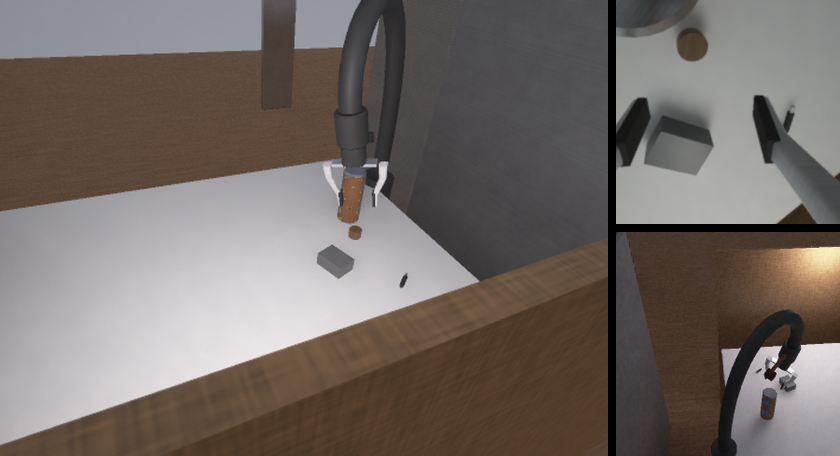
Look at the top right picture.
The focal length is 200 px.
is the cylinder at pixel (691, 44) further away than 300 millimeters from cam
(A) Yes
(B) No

(B)

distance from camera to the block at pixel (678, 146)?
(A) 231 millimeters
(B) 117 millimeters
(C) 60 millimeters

(A)

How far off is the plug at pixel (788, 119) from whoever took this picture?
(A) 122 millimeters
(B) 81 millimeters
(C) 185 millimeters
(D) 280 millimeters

(D)

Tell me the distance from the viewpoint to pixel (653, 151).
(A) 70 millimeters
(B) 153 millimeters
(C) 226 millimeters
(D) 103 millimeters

(C)

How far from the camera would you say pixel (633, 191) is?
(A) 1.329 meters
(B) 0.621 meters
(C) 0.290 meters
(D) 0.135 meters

(C)

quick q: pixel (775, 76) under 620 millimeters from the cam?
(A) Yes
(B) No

(A)

